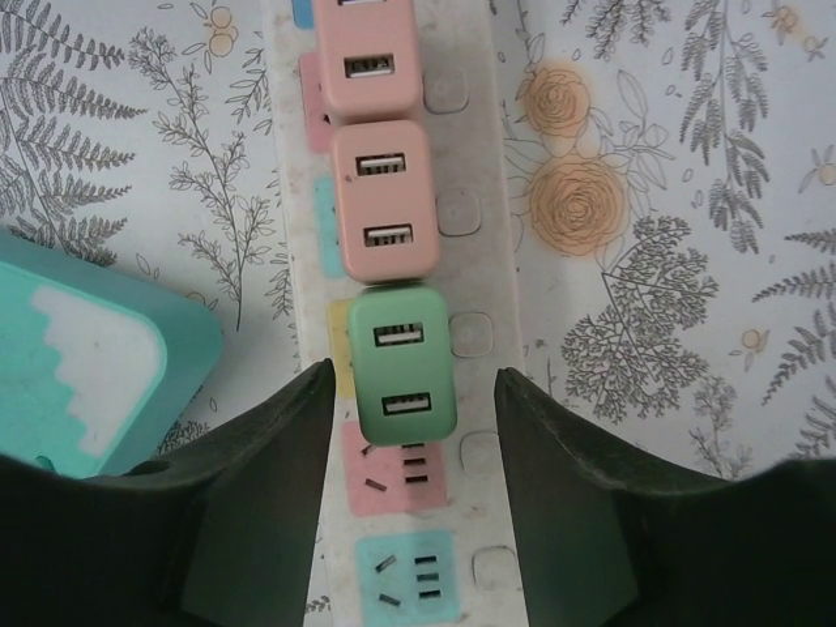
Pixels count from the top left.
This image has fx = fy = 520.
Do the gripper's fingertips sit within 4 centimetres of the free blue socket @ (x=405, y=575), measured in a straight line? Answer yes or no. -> No.
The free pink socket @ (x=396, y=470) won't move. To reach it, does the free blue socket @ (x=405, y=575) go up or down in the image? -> Up.
